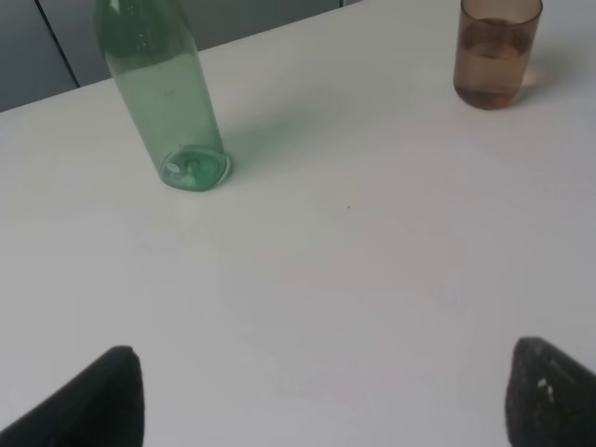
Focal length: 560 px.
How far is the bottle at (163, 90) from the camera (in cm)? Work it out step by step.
True span ≈ 6.0 cm
Edge pixels: (126, 103), (203, 78)
Span in the image = √((203 − 126)² + (103 − 78)²) = 81 px
Distance from the camera = focal length × true span ÷ span in the image = 560 × 6.0 ÷ 81 = 41.5 cm
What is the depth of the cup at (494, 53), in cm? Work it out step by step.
True span ≈ 6.3 cm
Edge pixels: (455, 50), (530, 56)
Span in the image = √((530 − 455)² + (56 − 50)²) = 75 px
Distance from the camera = focal length × true span ÷ span in the image = 560 × 6.3 ÷ 75 = 47.0 cm
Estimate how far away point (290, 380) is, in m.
0.37
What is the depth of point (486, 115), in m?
0.52
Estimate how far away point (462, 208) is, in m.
0.45
